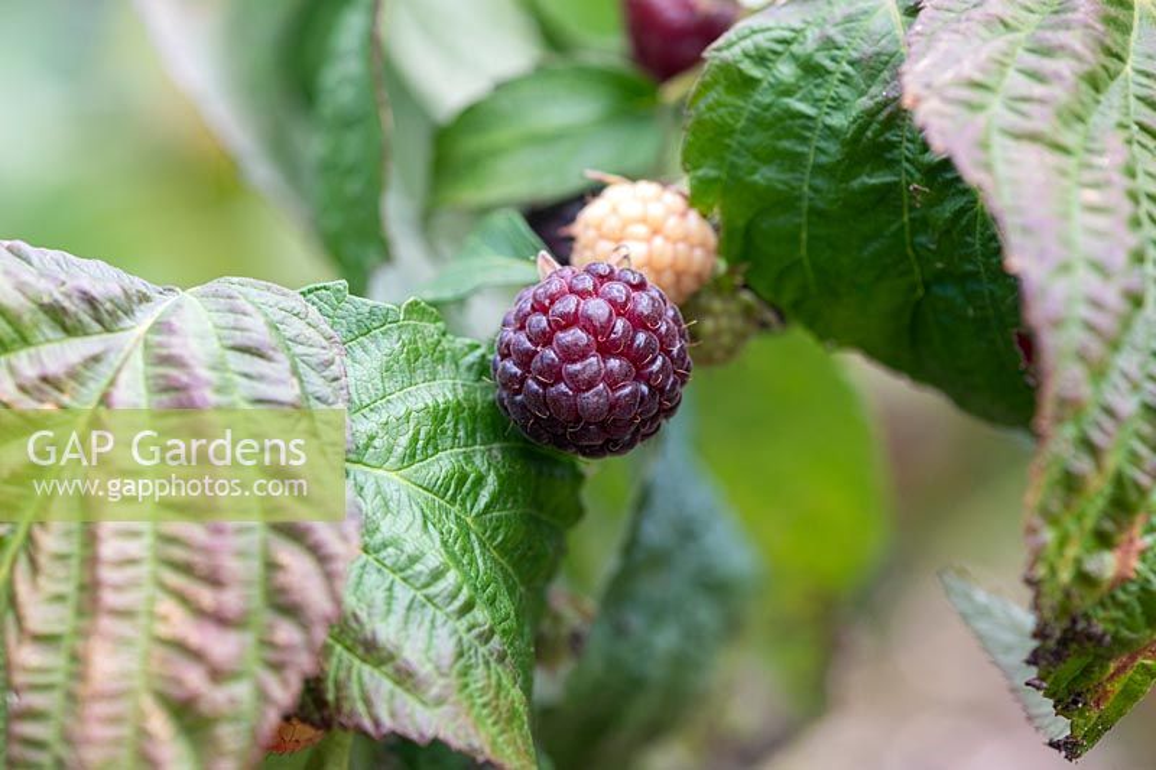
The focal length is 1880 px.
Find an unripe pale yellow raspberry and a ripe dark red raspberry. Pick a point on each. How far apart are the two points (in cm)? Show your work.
Unripe pale yellow raspberry: pixel (648, 236), depth ≈ 18.4 cm
Ripe dark red raspberry: pixel (591, 360), depth ≈ 16.8 cm
Offset across the image ≈ 1.4 cm
Depth offset = 18.4 − 16.8 = 1.6 cm
Total distance = √(offset across the image² + depth offset²) = √(1.4² + 1.6²) = 2.1 cm
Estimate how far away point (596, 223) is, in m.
0.188
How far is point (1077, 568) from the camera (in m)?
0.150
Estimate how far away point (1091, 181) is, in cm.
15.3
